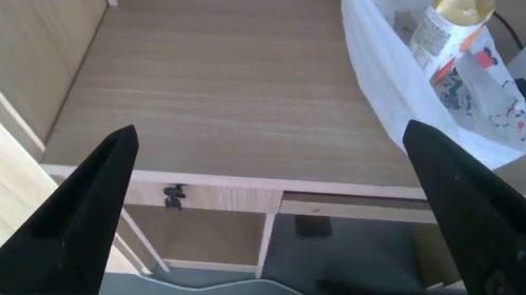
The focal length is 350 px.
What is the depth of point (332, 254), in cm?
106.1
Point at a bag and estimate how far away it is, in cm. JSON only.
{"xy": [472, 105], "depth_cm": 45.6}
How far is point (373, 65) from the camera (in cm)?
42.8
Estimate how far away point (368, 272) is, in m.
1.034
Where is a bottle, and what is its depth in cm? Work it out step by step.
Pixel: (459, 13)
Edges: (434, 0), (479, 31)
Size in the image = sqrt((479 - 434)^2 + (31 - 0)^2) = 55 px
Real size ≈ 6.5 cm
Depth = focal length * real size / size in the image = 350 * 6.5 / 55 = 41.4 cm
